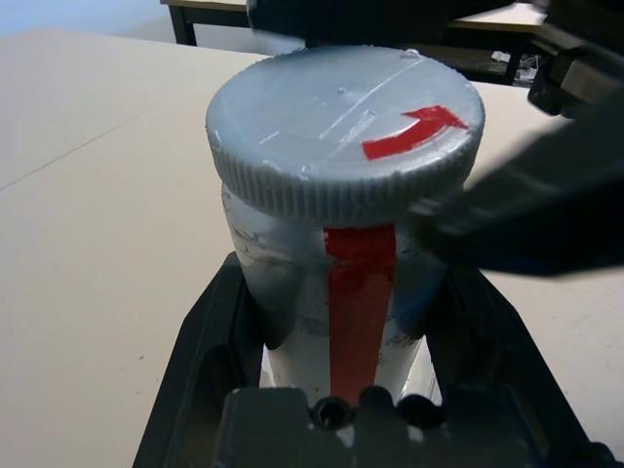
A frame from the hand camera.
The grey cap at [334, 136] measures 4.8 cm across.
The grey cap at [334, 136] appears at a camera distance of 6.6 cm.
